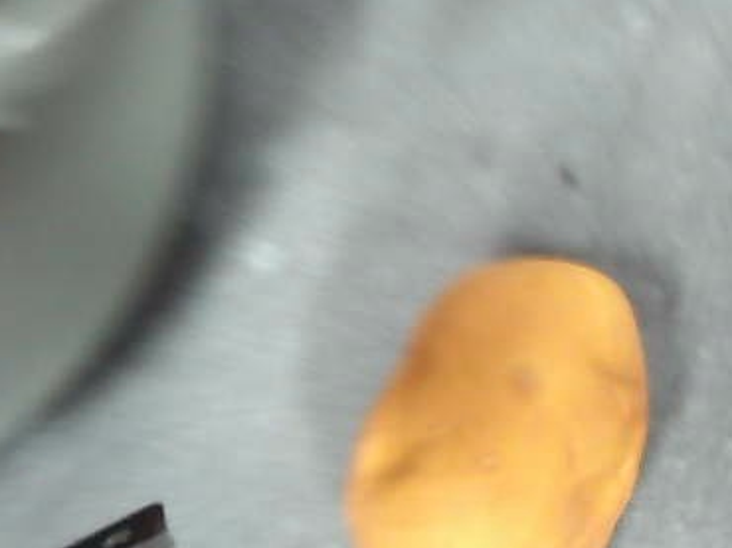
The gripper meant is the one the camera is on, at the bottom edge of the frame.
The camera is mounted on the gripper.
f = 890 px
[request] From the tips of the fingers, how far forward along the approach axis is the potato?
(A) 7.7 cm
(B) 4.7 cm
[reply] B
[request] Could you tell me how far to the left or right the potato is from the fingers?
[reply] 0.6 cm right.
